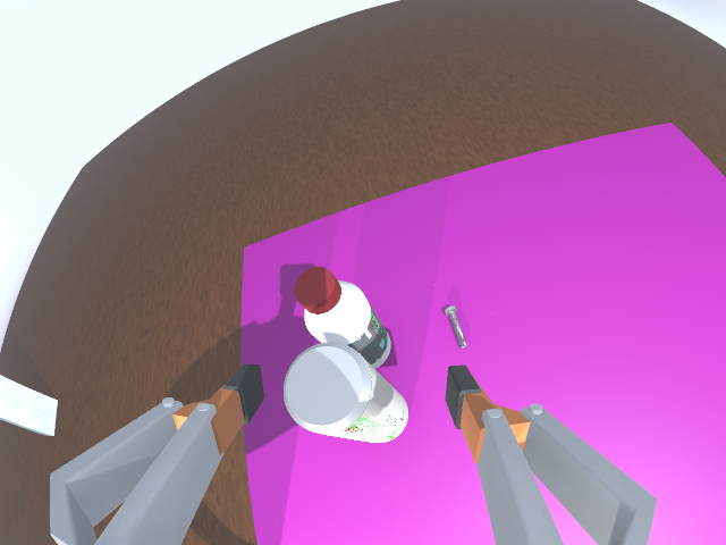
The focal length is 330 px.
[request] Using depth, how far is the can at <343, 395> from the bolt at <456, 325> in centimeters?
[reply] I get 16.4 centimetres.
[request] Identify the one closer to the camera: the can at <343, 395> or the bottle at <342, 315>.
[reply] The can is closer to the camera.
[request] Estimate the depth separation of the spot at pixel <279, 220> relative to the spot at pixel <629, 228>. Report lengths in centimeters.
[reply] 108.7 centimetres more distance.
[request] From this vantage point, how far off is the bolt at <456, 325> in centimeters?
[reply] 29.3 centimetres or so.
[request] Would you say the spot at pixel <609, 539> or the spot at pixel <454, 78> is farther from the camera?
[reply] The spot at pixel <454, 78> is the more distant one.
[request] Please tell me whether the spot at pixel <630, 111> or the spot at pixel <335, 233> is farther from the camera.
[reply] Probably the spot at pixel <630, 111>.
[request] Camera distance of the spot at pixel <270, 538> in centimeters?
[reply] The spot at pixel <270, 538> sits about 23.2 centimetres away.
